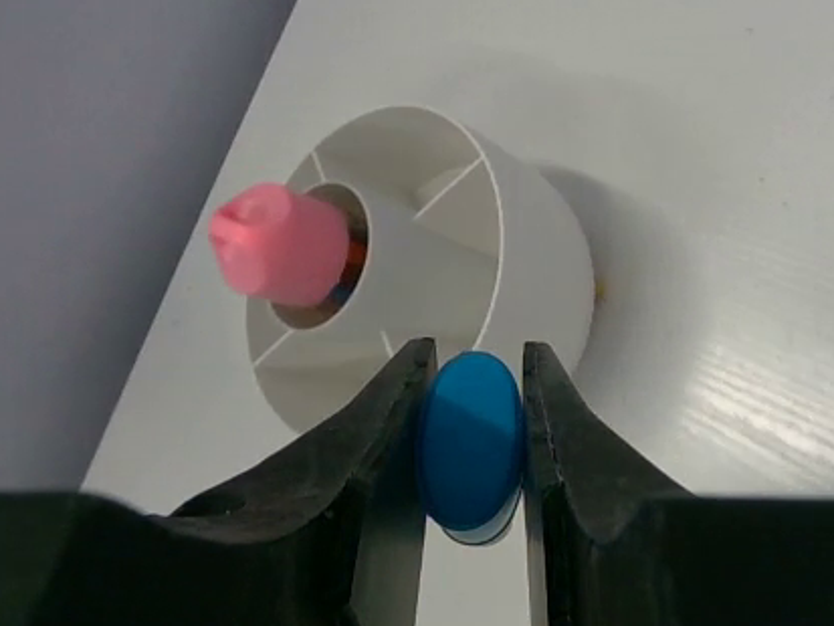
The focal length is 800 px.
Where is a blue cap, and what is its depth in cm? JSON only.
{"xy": [487, 412], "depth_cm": 10.7}
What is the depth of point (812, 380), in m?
0.306
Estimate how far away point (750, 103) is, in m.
0.350
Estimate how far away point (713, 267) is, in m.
0.341
